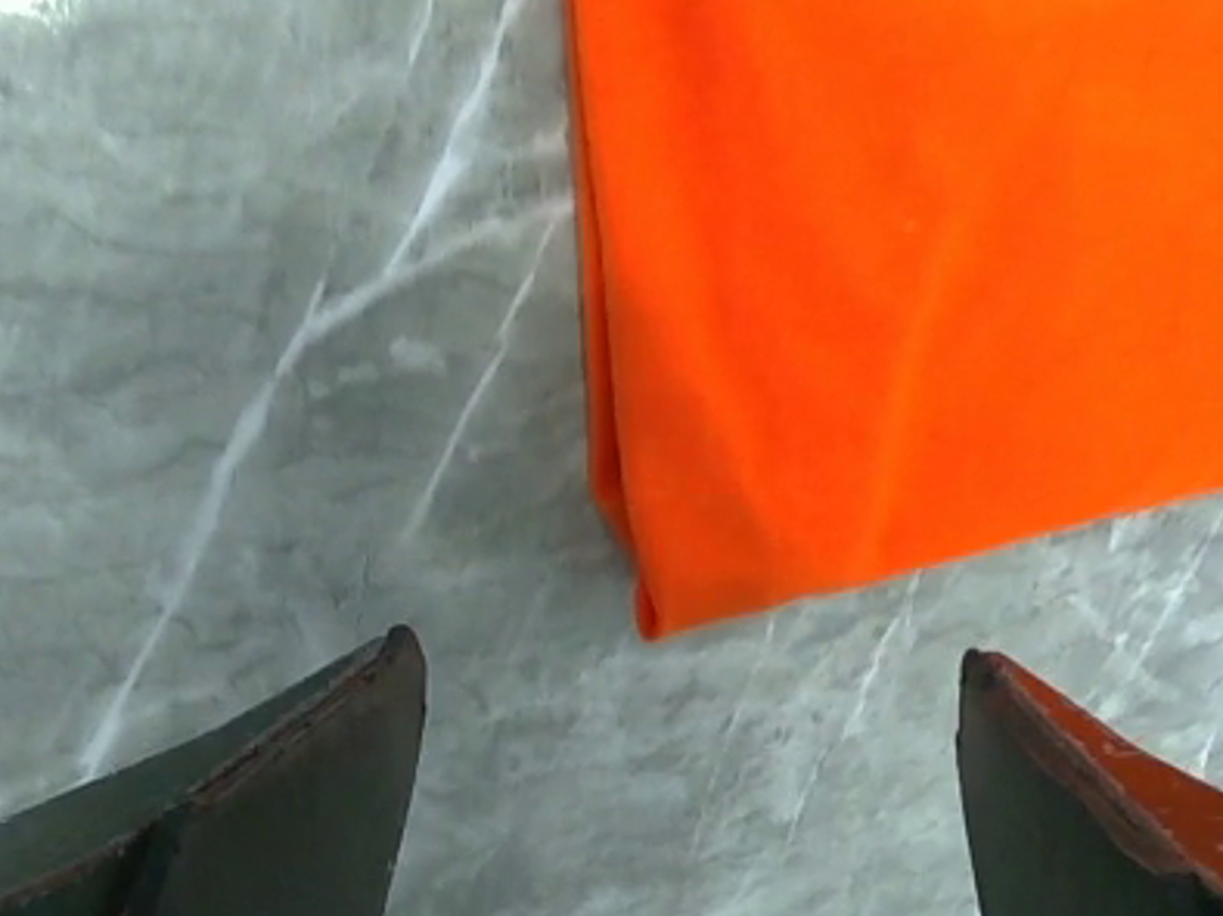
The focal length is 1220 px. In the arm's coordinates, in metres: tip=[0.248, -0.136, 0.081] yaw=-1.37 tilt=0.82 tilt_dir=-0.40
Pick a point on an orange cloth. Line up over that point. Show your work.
Orange cloth: at (1010, 100)
Going straight down, the gripper lands at: (492, 545)
Gap right in the image ≈ 0.092 m
Gap up in the image ≈ 0.076 m
Image right, in the arm's axes = (cos(yaw), sin(yaw)) = (cos(-1.37), sin(-1.37)) = (0.199, -0.980)
Image up, in the arm's axes = (-sin(yaw), cos(yaw)) = (0.980, 0.199)
Move = gap right · image right + gap up · image up = 0.092 · (0.199, -0.980) + 0.076 · (0.980, 0.199) = (0.093, -0.075) m
New position = tip + move = (0.248, -0.136) + (0.093, -0.075) = (0.341, -0.211) m
Distance to move = √(0.093² + (-0.075)²) = 0.119 m
Lined up before the move (within 0.02 m)? 0.119 ≥ 0.02, so no
